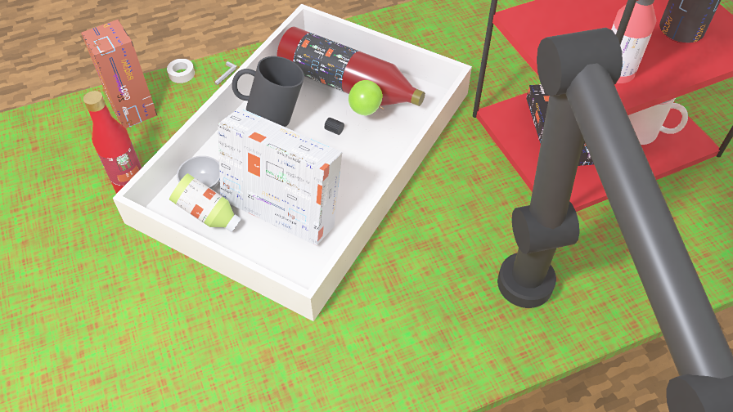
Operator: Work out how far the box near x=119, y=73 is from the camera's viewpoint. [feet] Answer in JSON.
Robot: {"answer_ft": 4.3}
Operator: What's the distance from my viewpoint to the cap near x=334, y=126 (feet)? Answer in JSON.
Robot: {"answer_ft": 4.6}
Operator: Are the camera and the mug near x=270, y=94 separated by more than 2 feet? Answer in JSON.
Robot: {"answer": true}
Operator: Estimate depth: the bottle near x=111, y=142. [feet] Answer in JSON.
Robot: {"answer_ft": 4.0}
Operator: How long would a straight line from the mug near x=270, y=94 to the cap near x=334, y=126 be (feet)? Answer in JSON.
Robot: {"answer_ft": 0.5}
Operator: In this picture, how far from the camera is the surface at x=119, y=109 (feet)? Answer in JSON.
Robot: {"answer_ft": 4.5}
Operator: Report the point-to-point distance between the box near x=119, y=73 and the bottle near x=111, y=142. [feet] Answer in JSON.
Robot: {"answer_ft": 0.6}
